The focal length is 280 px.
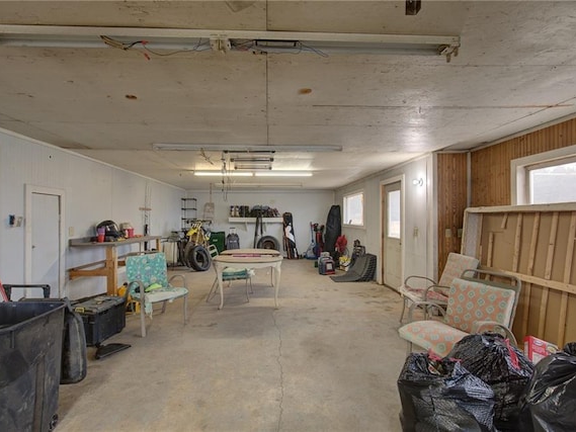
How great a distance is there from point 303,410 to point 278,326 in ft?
5.08

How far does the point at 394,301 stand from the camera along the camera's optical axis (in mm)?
4686

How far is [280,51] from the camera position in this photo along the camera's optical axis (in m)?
1.57

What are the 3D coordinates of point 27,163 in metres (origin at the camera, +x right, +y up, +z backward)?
(-3.18, 0.64, -3.19)

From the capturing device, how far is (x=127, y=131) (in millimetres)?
3034

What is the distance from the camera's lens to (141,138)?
330 centimetres

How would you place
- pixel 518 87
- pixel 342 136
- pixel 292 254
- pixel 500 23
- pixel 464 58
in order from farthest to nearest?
pixel 292 254, pixel 342 136, pixel 518 87, pixel 464 58, pixel 500 23

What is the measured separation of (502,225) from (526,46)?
233cm

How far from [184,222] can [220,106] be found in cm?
737

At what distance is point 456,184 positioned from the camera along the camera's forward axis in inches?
162

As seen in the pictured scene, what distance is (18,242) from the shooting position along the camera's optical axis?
120 inches

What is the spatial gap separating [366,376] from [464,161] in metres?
3.34

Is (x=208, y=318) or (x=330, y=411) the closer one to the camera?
(x=330, y=411)

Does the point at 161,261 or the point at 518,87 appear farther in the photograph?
the point at 161,261

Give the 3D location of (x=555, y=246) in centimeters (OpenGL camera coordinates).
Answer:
(255, -29, -278)

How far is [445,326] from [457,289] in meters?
0.42

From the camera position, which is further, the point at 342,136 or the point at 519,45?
the point at 342,136

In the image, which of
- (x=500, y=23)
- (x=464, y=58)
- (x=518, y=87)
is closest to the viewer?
(x=500, y=23)

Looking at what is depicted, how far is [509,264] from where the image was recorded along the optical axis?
3.26m

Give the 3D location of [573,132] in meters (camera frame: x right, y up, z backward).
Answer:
(2.68, 0.79, -2.74)

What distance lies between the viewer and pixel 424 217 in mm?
4307

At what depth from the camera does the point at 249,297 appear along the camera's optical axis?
473 cm

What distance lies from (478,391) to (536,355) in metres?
1.28
